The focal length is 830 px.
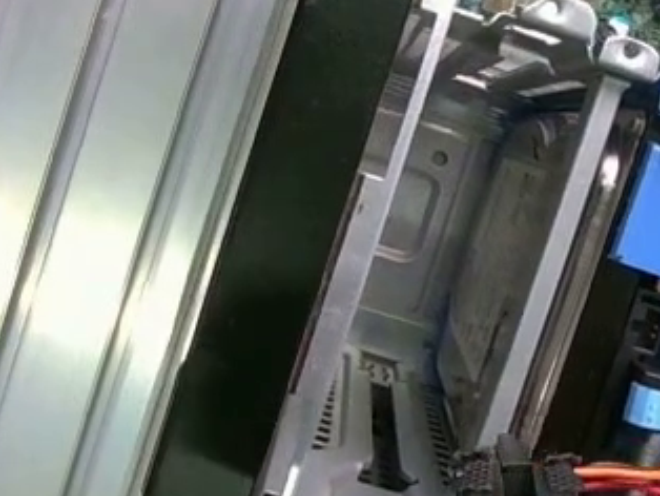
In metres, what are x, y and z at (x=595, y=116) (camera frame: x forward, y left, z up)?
(0.169, -0.056, 0.028)

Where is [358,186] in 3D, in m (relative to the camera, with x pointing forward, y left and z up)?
(0.160, -0.006, 0.012)

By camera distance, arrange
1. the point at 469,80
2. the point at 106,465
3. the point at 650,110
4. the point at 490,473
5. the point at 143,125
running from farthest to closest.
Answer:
the point at 106,465 > the point at 143,125 > the point at 469,80 > the point at 650,110 > the point at 490,473

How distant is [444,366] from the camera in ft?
0.945

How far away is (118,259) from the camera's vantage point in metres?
0.345

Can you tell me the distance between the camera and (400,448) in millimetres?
243

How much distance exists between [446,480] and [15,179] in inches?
8.22

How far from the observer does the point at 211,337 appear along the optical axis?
15.9cm

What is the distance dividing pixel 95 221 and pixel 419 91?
216mm

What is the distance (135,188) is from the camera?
34.0 centimetres

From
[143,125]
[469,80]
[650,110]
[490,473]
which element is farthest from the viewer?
[143,125]

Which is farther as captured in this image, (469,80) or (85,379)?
(85,379)

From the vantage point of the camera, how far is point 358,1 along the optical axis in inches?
5.83

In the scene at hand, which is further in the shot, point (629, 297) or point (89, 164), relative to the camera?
point (89, 164)

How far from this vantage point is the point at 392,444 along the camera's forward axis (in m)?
0.252

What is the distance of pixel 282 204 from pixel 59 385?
0.753 feet

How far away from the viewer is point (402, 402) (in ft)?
0.937

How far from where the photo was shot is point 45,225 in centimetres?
34.3

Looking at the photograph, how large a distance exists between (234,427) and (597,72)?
0.339 ft

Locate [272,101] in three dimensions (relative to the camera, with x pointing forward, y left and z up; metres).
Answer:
(0.152, 0.010, 0.026)

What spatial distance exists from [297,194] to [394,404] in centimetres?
14.5

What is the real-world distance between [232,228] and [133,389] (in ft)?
0.702

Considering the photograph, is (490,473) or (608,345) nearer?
(490,473)
